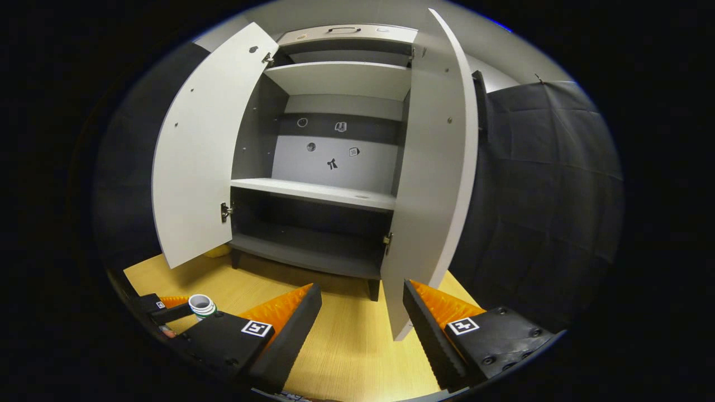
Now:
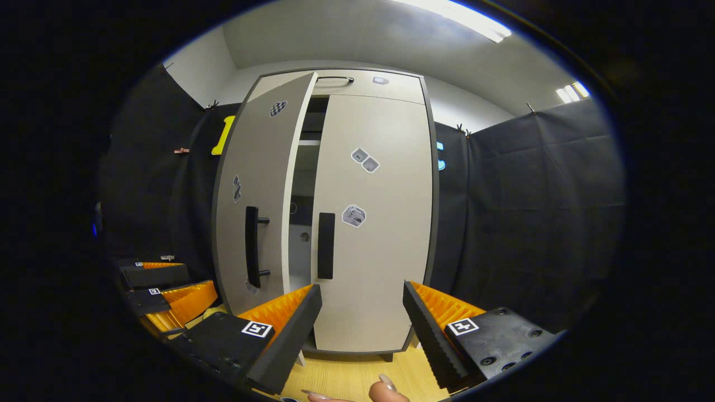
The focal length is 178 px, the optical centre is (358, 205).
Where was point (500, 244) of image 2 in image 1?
[508, 194]
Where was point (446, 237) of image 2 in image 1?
hidden
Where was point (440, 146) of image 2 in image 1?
hidden
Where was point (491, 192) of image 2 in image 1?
[502, 143]
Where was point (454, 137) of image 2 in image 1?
hidden
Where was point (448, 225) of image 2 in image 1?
hidden
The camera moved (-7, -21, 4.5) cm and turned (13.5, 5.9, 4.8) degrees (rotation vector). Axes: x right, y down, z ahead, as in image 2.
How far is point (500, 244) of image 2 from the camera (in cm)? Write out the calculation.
Match in image 1: (508, 194)
Lens distortion: too large to triangulate
Depth by eye ≈ 77.6 cm
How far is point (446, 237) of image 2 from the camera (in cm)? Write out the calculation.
Match in image 1: hidden, so can't triangulate
Depth by eye ≈ 102.7 cm
